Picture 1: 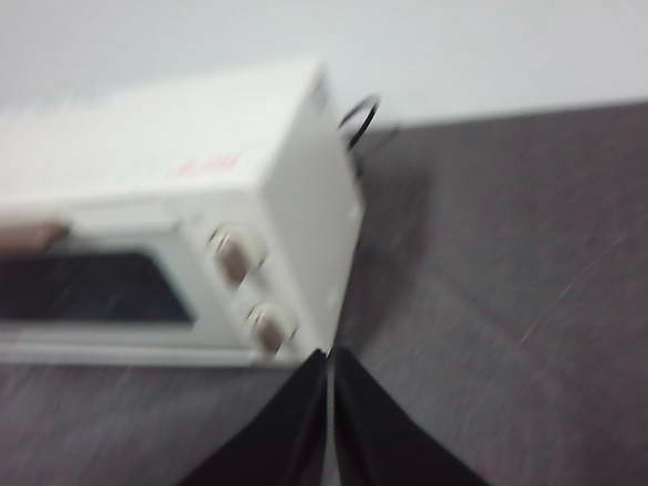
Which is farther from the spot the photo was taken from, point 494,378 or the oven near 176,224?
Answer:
point 494,378
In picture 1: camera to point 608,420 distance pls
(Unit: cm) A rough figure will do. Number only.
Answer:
34
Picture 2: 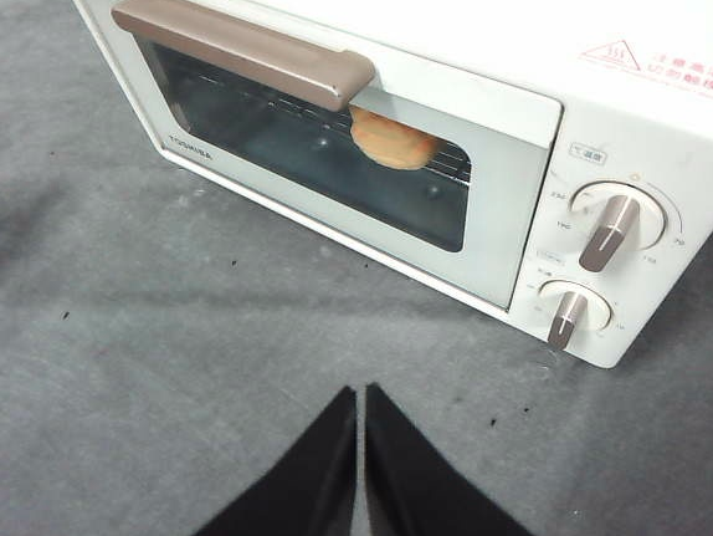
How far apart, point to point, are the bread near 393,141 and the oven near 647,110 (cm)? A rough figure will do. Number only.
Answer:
12
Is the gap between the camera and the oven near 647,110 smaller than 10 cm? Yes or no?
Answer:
no
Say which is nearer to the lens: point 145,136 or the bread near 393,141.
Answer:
bread near 393,141
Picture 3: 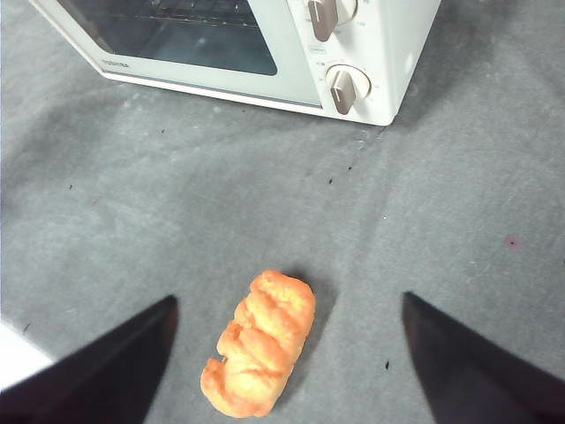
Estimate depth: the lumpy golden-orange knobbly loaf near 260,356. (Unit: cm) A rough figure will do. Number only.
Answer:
28
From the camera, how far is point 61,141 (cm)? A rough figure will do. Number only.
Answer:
50
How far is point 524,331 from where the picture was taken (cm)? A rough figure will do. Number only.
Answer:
28
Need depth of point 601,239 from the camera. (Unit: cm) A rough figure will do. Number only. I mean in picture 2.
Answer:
22
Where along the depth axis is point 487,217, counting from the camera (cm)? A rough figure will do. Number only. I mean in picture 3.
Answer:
32
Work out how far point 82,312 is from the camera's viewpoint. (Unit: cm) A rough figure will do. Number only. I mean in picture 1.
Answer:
43
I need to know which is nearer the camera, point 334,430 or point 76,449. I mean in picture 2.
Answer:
point 334,430
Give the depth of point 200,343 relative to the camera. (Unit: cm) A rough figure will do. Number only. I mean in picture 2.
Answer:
38
